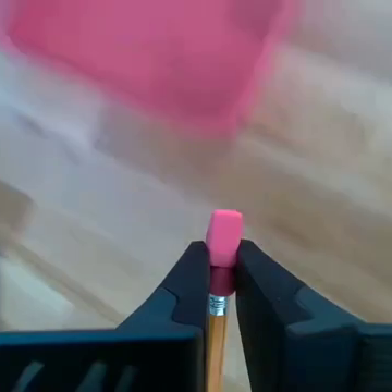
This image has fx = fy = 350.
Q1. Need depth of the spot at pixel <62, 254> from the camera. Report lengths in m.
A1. 0.208 meters, roughly.

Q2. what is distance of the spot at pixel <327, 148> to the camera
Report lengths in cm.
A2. Close to 18.3 centimeters.

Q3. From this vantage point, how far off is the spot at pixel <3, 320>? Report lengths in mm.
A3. 214 millimeters from the camera.

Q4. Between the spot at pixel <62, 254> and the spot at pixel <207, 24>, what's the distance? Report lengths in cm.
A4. Just about 15.5 centimeters.

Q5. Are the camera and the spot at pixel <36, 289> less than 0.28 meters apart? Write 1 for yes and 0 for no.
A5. 1

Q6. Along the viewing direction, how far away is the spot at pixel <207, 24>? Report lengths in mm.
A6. 195 millimeters, roughly.

